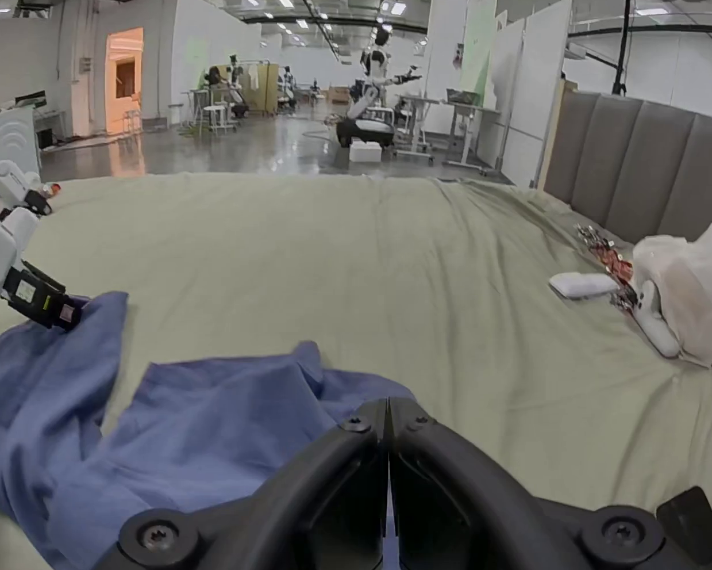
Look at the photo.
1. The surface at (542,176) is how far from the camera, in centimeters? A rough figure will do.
Around 89 cm.
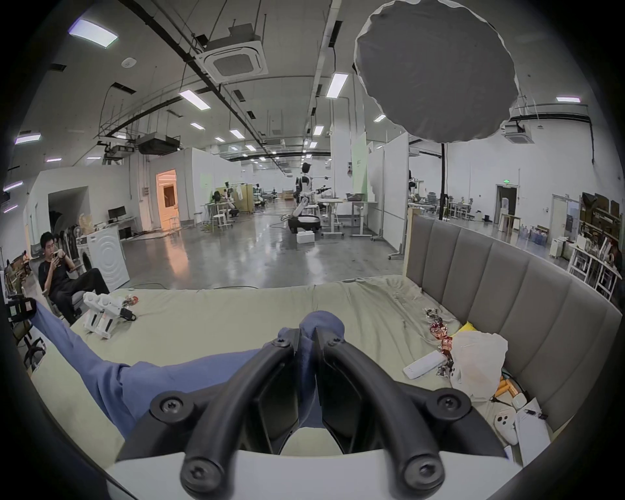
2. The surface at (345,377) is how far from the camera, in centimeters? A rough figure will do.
Around 6 cm.
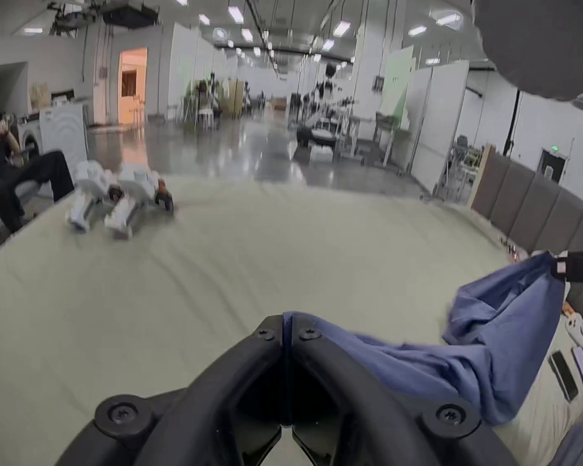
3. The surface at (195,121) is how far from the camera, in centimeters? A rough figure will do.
Around 460 cm.
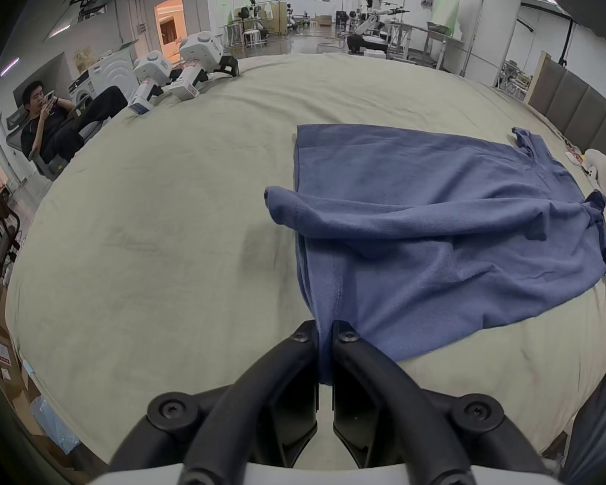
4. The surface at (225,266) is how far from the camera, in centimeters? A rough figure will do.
Around 17 cm.
